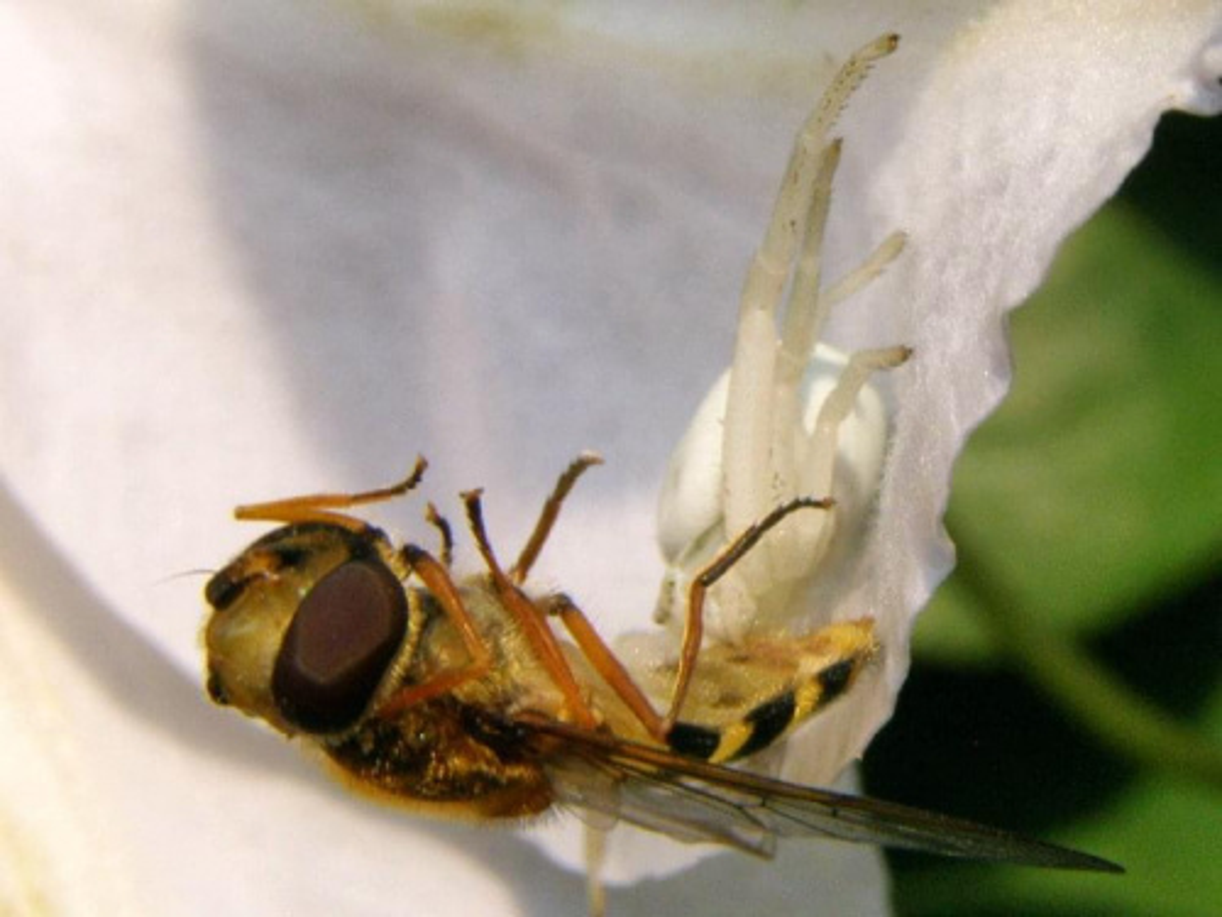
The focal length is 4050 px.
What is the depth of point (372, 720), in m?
0.062
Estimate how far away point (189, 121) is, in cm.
7.8
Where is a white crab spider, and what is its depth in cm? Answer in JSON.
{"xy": [780, 407], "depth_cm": 6.6}
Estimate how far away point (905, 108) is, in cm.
6.9
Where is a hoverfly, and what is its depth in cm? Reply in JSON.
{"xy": [536, 690], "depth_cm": 6.2}
